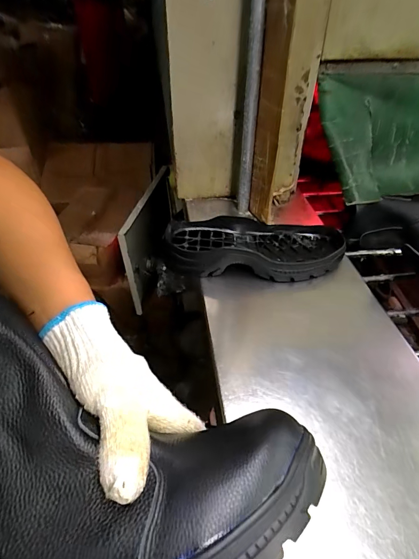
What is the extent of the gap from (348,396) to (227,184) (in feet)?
1.49

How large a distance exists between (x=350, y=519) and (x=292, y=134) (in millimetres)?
532

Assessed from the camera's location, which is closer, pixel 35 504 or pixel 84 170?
pixel 35 504

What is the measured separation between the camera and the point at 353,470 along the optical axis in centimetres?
31.2

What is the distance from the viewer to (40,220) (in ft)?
1.07

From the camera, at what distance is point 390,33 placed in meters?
0.61

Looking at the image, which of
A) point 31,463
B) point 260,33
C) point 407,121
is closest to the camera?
point 31,463

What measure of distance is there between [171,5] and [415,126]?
482 millimetres

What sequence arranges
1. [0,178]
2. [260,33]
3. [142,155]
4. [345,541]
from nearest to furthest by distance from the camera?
[345,541] → [0,178] → [260,33] → [142,155]

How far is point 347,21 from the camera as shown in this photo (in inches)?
21.56

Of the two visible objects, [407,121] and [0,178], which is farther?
[407,121]

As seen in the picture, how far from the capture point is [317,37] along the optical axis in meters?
0.58

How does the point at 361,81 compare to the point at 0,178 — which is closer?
the point at 0,178

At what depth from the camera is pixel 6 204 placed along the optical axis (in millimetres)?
320

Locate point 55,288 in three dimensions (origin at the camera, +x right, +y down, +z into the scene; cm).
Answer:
(-13.9, 0.8, 31.8)

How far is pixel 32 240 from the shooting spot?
1.057 feet

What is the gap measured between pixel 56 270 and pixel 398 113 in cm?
63.3

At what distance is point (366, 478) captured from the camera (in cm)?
30.7

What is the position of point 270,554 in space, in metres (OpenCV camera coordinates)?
(0.034, 0.154, 0.198)

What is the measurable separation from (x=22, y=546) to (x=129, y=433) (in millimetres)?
75

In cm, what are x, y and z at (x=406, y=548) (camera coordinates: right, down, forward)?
(15.2, 20.7, 27.0)

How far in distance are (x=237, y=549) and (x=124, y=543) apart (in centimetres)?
6.2

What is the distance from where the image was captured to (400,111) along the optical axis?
0.61 m
